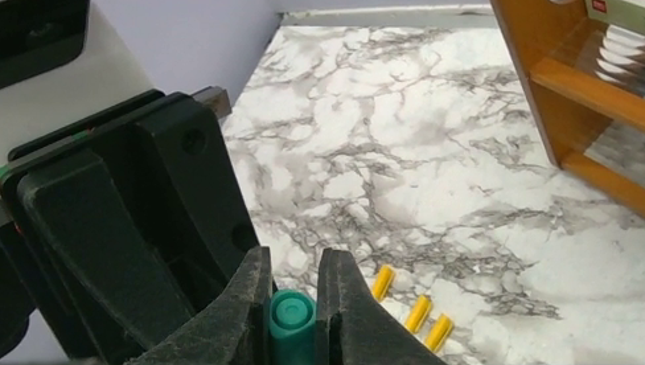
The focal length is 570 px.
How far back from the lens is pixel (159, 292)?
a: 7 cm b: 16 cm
b
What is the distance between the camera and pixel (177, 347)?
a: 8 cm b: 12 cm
a
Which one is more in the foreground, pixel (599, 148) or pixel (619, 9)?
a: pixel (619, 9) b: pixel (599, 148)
a
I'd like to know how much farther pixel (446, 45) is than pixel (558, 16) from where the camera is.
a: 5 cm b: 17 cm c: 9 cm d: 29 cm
d
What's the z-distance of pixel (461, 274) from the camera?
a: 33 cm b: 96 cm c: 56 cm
c
